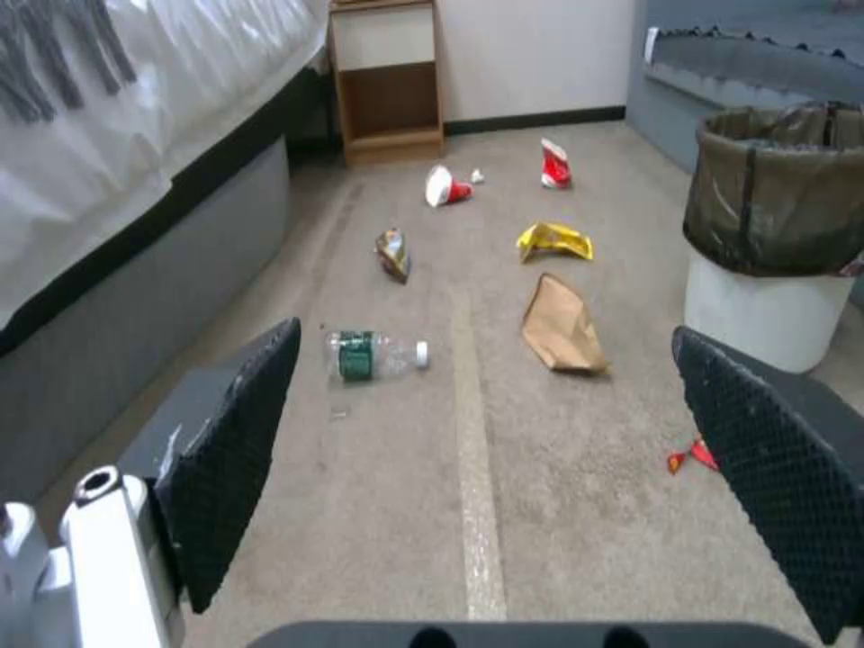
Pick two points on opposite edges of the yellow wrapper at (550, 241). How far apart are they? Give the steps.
Actual size ≈ 16.7 cm
Edges: (516, 242), (589, 240)
Size in the image = √((589 - 516)² + (242 - 240)²) = 73 px
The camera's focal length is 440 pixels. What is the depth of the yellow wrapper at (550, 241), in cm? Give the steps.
Distance = focal length · actual size / size in the image = 440 · 16.7 / 73 = 100.7 cm
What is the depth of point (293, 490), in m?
0.545
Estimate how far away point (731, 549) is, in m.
0.445
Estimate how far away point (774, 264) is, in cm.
56.3
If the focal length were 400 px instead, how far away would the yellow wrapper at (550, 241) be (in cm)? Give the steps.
Distance = focal length · actual size / size in the image = 400 · 16.7 / 73 = 91.5 cm
